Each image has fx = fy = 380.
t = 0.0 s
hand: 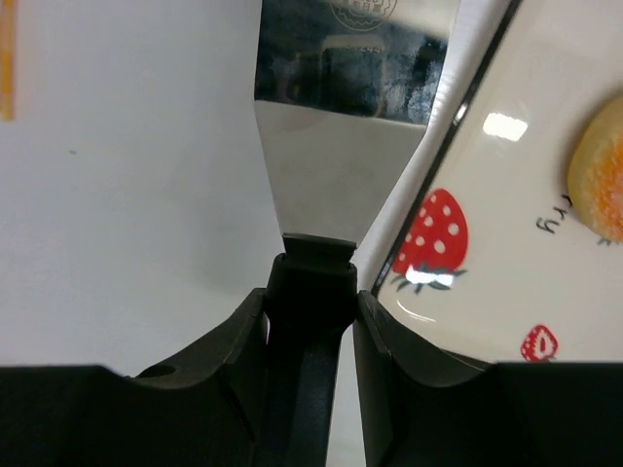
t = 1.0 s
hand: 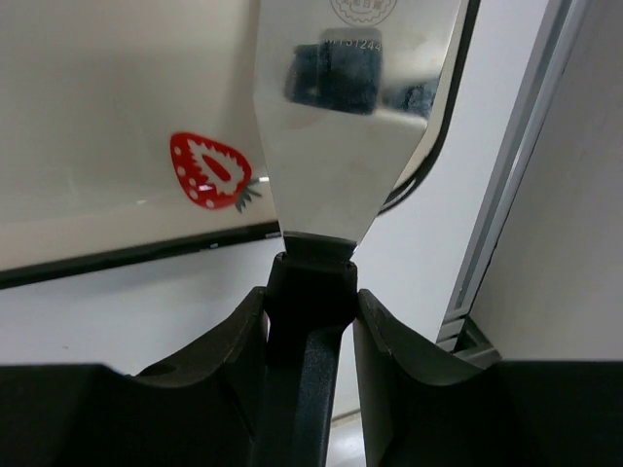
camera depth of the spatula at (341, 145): 4.5 inches
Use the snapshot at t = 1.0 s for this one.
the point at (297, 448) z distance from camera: 4.8 inches
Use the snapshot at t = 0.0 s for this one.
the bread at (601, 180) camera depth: 9.4 inches
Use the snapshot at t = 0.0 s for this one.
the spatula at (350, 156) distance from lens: 4.8 inches
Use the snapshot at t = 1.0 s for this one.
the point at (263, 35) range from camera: 4.1 inches
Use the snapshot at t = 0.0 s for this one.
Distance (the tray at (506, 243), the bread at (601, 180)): 2.8 inches
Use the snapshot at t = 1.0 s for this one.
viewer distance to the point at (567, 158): 10.3 inches
